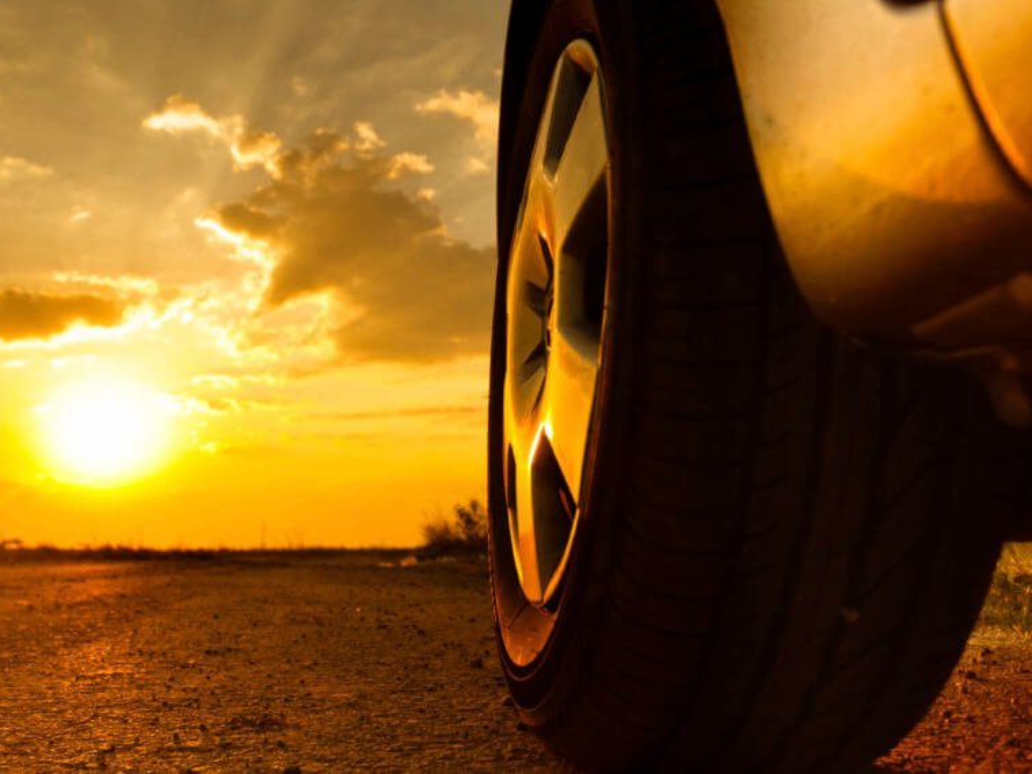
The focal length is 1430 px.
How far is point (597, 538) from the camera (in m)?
0.844
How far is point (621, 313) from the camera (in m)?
0.815
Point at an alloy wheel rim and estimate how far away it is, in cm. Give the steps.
Position in the image: (558, 324)
Endpoints: (536, 605), (578, 39)
Apparent span = √((578 - 536)² + (605 - 39)²) = 568 px
Real span ≈ 41.0 cm
Depth = focal length · real span / apparent span = 1430 · 41.0 / 568 = 103.2 cm
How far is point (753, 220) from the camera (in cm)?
79.2
